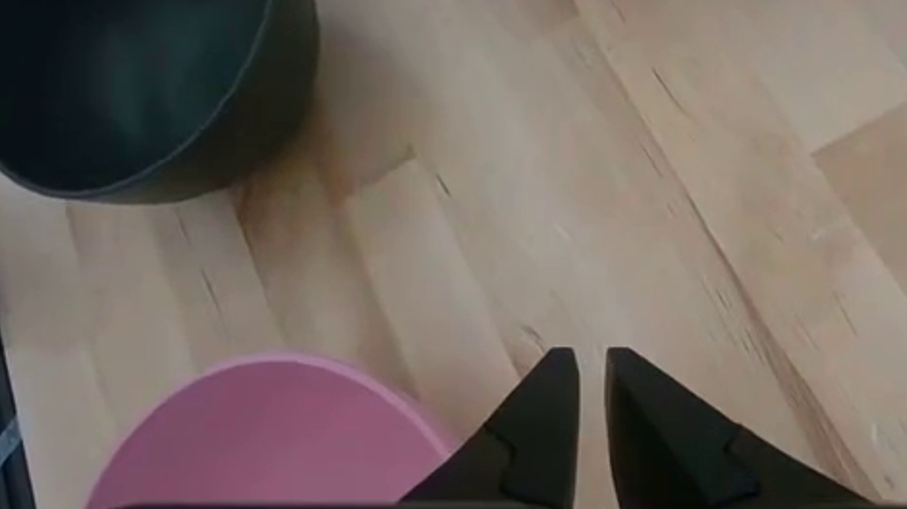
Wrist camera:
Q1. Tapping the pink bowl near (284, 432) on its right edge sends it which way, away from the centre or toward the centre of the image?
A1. Away from the centre.

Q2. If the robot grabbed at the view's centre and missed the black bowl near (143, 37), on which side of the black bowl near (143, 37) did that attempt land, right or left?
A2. Right.

